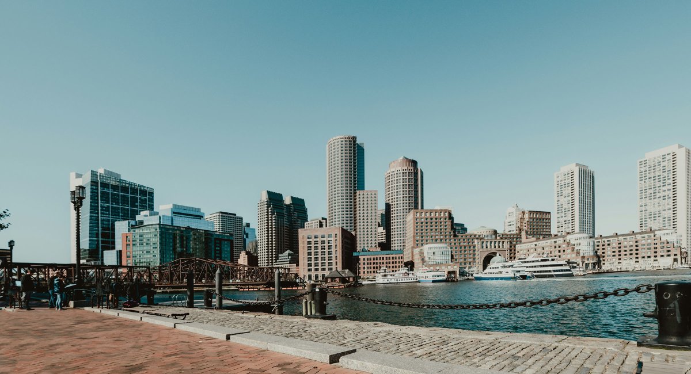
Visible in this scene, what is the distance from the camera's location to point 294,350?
8.12 metres

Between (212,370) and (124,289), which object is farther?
(124,289)

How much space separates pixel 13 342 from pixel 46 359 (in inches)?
129

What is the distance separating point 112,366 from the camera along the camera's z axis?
24.4ft

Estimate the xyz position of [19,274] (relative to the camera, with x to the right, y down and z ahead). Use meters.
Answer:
(-26.01, 6.97, 32.72)

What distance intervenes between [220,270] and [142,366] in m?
20.5

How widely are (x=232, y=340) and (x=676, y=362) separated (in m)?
8.80

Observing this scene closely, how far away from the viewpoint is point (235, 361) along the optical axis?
25.2 feet

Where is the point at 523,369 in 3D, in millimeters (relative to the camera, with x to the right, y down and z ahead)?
(3019, 3087, 6938)

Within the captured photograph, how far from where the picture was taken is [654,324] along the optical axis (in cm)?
3241

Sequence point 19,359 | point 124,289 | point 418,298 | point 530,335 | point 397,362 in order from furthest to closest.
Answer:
point 418,298 → point 124,289 → point 530,335 → point 19,359 → point 397,362

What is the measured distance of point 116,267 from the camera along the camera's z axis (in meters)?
45.7

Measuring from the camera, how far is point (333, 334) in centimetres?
1112

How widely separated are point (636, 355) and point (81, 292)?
2675cm

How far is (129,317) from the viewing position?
16.3 metres

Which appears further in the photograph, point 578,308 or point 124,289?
point 578,308

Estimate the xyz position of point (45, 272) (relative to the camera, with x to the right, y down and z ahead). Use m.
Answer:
(-38.95, 11.09, 53.12)

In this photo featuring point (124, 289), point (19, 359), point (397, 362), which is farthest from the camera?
point (124, 289)

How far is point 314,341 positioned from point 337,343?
23.4 inches

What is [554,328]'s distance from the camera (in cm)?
3216

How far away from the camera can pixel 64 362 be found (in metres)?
7.96

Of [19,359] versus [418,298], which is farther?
[418,298]

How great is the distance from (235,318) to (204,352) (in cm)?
835
